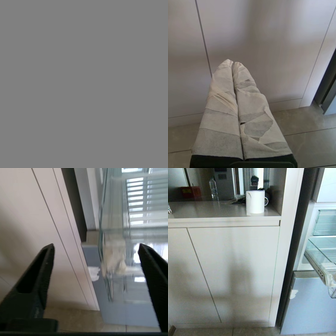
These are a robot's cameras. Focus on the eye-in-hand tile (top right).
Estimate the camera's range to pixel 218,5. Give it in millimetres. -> 576 mm
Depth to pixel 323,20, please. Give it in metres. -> 0.747 m
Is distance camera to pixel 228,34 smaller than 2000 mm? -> yes
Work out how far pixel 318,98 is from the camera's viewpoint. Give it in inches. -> 46.1 in
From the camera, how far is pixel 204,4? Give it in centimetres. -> 56.1 cm
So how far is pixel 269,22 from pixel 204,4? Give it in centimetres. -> 23.2 cm
